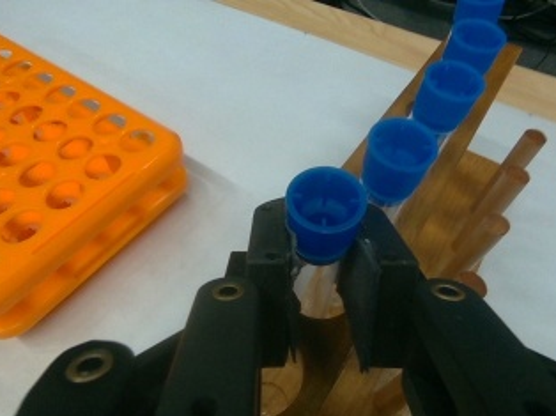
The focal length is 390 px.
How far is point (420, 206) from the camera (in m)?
0.112
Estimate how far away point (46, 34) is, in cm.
35.7
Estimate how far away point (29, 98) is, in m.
0.221
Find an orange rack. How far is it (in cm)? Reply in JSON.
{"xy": [45, 172], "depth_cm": 19.0}
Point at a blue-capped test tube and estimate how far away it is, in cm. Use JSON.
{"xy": [326, 195], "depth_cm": 8.7}
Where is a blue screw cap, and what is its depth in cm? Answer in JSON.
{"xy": [401, 142], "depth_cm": 7.7}
